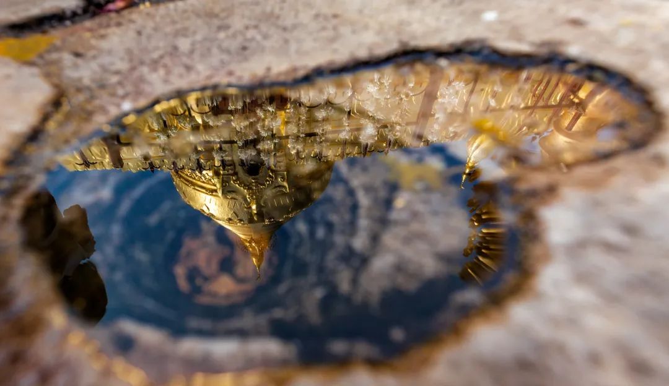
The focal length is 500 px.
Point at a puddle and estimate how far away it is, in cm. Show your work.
Position in the image: (314, 209)
Opposite edges: (56, 274), (651, 125)
Span in the image = √((651 - 56)² + (274 - 125)²) = 613 px
True span ≈ 33.0 cm
Depth = focal length · true span / span in the image = 500 · 33.0 / 613 = 26.9 cm
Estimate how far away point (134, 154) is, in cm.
30.9
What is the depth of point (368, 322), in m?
0.22
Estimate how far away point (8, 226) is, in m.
0.26
